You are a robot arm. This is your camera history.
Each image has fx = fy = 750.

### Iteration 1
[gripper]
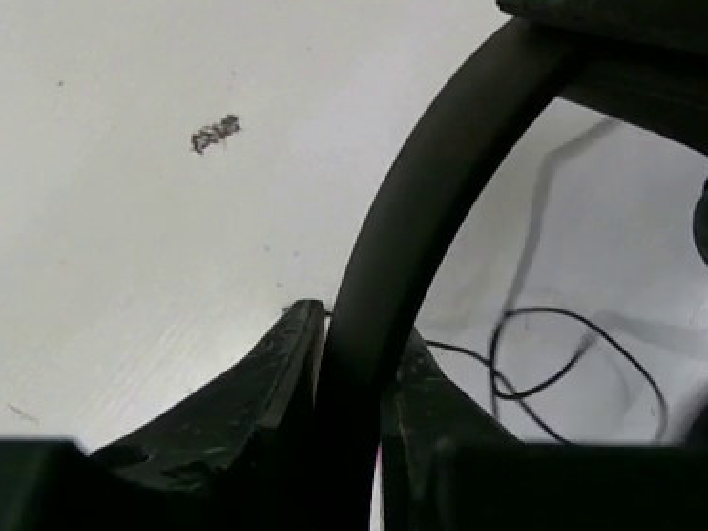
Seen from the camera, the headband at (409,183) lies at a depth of eleven centimetres.

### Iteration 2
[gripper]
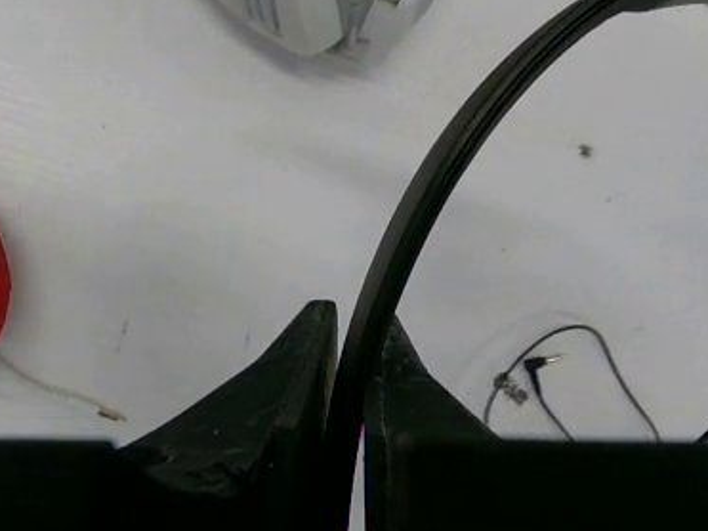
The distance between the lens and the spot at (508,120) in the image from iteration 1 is ten centimetres.

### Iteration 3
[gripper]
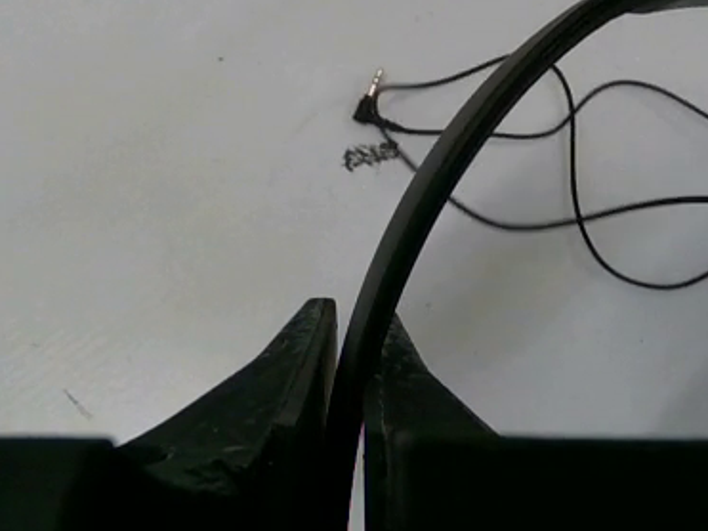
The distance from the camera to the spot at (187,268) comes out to thirty-four centimetres.
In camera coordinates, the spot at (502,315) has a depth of thirty-five centimetres.

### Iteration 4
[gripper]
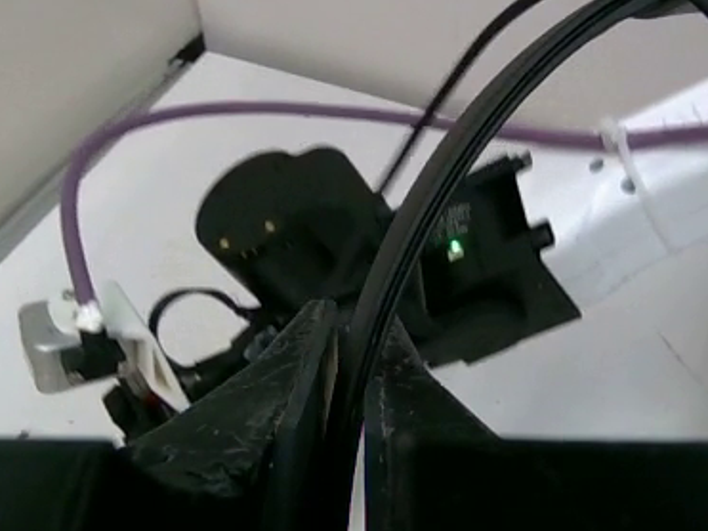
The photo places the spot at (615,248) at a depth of thirty-two centimetres.

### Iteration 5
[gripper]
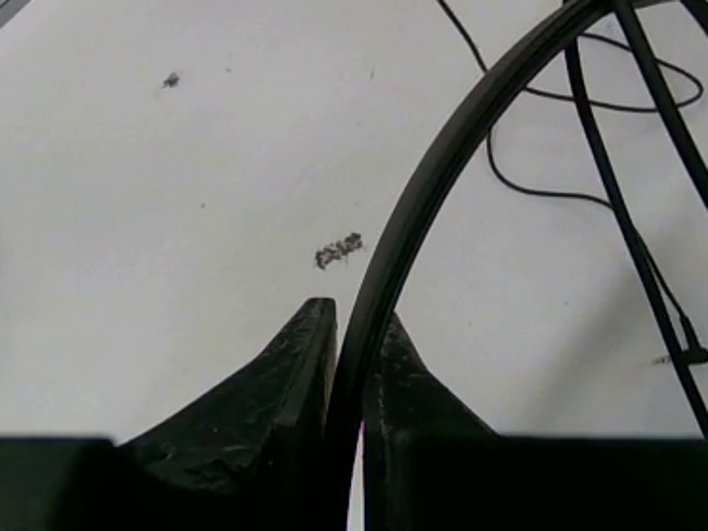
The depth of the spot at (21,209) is forty-six centimetres.
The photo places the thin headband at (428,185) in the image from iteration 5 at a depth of eleven centimetres.

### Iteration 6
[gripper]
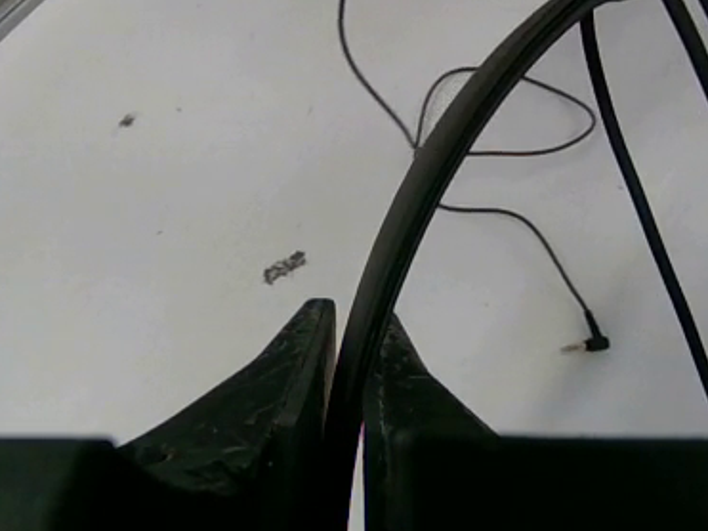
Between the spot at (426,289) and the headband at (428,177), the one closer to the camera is the headband at (428,177).
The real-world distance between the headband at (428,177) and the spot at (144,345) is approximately thirty-eight centimetres.
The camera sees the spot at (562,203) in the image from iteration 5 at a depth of forty centimetres.
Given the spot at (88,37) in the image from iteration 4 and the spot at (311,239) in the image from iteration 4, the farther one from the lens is the spot at (88,37) in the image from iteration 4.
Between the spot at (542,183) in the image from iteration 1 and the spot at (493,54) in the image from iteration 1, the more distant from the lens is the spot at (542,183) in the image from iteration 1.
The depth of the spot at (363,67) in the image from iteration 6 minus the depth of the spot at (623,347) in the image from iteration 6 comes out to eleven centimetres.
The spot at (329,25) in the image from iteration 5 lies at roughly forty-seven centimetres from the camera.
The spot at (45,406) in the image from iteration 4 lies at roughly sixty-four centimetres from the camera.
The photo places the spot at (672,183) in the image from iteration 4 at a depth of thirty centimetres.
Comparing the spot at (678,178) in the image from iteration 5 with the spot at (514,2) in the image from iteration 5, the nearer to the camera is the spot at (678,178) in the image from iteration 5.
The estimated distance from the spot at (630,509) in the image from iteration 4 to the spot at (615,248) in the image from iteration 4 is thirty centimetres.
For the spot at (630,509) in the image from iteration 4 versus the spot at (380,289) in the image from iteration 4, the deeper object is the spot at (380,289) in the image from iteration 4.
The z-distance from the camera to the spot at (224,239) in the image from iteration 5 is forty-three centimetres.
